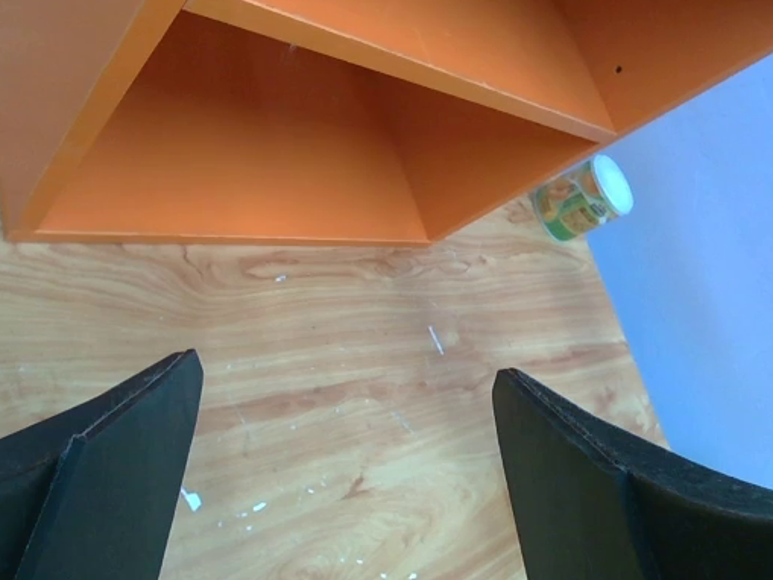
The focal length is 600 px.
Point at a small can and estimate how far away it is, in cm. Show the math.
Position in the image: (586, 196)
Edges: (541, 219), (624, 178)
Apparent size = sqrt((624 - 541)^2 + (219 - 178)^2) = 93 px
True size: about 10.5 cm
Depth = focal length * true size / apparent size = 600 * 10.5 / 93 = 67.7 cm
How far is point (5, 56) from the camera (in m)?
0.28
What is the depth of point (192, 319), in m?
0.35
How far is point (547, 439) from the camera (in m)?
0.11
